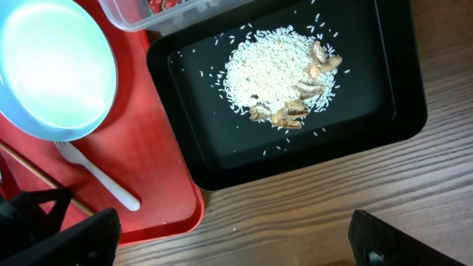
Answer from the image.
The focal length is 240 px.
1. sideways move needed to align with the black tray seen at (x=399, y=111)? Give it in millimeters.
Right by 193 mm.
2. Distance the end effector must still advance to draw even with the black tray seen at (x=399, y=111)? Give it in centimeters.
19.5 cm.
